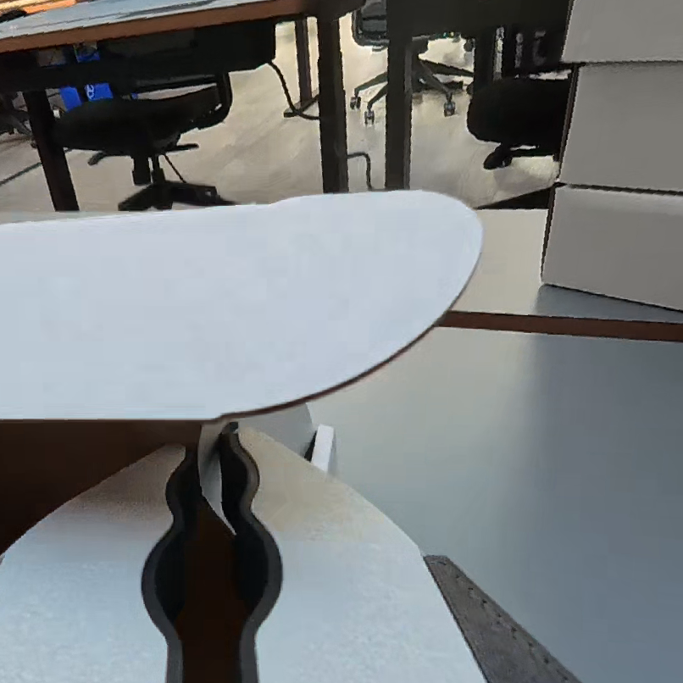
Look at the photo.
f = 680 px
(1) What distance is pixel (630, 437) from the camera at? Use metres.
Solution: About 0.296 metres
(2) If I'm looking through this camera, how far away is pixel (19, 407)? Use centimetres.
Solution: About 8.4 centimetres
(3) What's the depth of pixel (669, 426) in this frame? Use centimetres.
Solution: About 30.0 centimetres
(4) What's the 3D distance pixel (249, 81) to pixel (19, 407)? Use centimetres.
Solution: About 559.9 centimetres
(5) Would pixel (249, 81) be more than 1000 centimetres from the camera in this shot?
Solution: Nope
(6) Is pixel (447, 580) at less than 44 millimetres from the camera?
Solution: Nope
